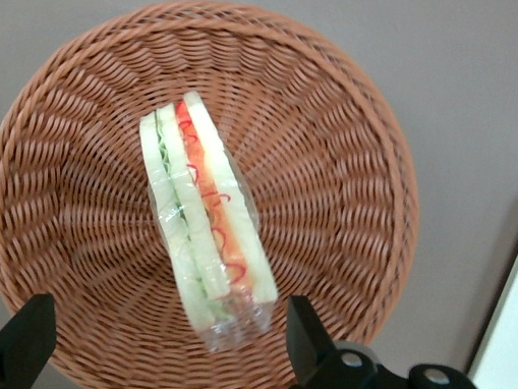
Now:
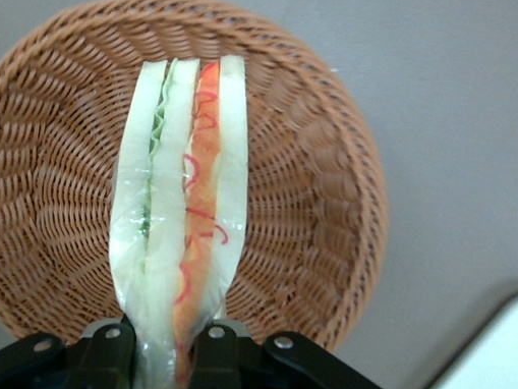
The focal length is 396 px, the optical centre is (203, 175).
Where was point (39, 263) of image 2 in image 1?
[86, 307]
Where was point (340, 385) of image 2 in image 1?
on the gripper
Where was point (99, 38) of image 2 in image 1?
[96, 66]
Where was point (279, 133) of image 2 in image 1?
[284, 111]
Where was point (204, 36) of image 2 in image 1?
[194, 37]
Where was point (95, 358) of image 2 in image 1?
on the gripper
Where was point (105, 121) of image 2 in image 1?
[118, 147]
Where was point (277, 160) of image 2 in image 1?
[290, 136]
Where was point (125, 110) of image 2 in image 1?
[134, 131]
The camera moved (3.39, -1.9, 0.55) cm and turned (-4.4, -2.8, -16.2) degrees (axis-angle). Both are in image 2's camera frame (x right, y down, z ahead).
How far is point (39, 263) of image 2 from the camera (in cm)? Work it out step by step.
In image 1: (86, 307)
Lens distortion: small
With the camera's turn undone = (86, 307) rotated by (4.4, 2.8, 16.2) degrees = (82, 239)
Disparity in x = 82 - 39 = 43 px
Pixels from centre = 82 - 203 = -121 px
Depth = (focal length * move right - pixels from centre * move ahead) / disparity = (396 * 3.39 - (-121) * 0.55) / 43 = (1342.44 - (-66.55)) / 43 = 1408.99 / 43 = 32.8 cm
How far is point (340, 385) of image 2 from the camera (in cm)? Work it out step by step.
In image 1: it moves with the camera, so can't triangulate
Depth ~ 9.3 cm
